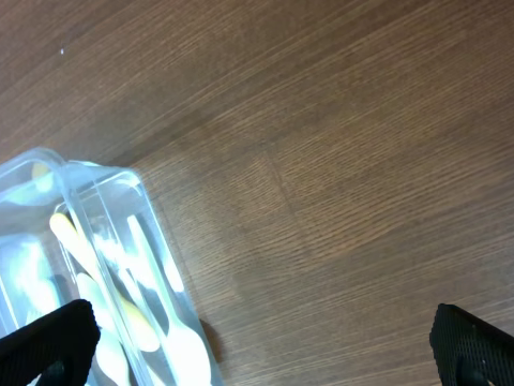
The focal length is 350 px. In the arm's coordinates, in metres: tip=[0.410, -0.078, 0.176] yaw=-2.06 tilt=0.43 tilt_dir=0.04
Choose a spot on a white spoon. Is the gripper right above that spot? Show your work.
White spoon: at (182, 342)
Spot straight below the gripper: (317, 223)
Offset right in the picture ≈ -0.113 m
Offset up in the picture ≈ -0.107 m
Picture right, in the arm's axes = (cos(yaw), sin(yaw)) = (cos(-2.06), sin(-2.06)) = (-0.470, -0.883)
Picture up, in the arm's axes = (-sin(yaw), cos(yaw)) = (0.883, -0.470)
Move = offset right * picture right + offset up * picture up = -0.113 * (-0.470, -0.883) + (-0.107) * (0.883, -0.470) = (-0.041, 0.150) m
Goal = tip + move = (0.410, -0.078) + (-0.041, 0.150) = (0.369, 0.072) m
Length of the move = sqrt((-0.041)^2 + 0.150^2) = 0.156 m
Lined up (within 0.02 m)? 0.156 >= 0.02, so no
